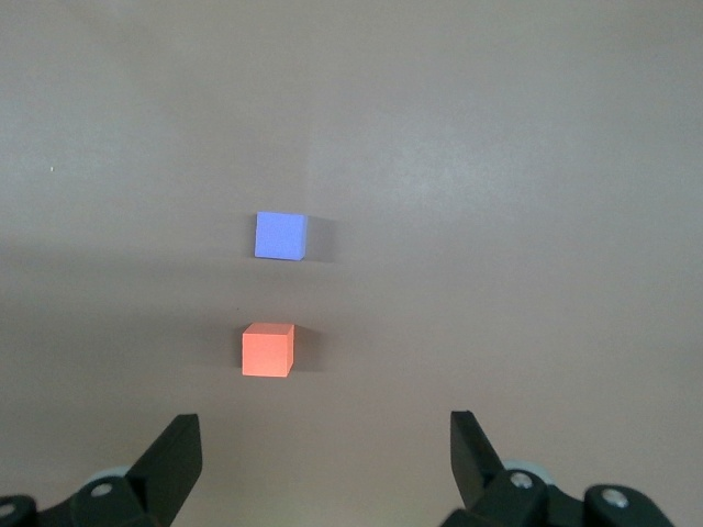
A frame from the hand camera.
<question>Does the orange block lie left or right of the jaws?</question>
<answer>left</answer>
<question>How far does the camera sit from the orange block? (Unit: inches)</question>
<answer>22.9</answer>
